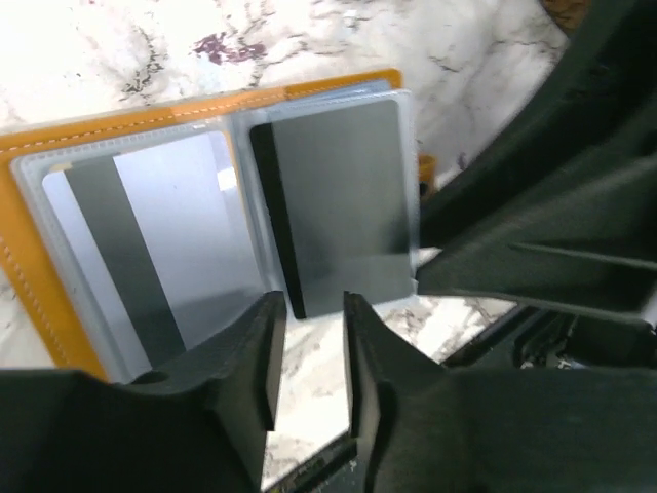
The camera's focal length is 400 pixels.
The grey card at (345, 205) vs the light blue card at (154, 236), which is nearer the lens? light blue card
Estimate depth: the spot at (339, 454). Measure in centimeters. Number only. 25.0
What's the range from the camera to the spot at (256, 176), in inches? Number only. 5.7
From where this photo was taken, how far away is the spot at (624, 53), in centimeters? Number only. 13.3
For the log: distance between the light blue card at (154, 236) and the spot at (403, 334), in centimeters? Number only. 16.8
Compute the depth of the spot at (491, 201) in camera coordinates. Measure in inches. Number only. 6.3
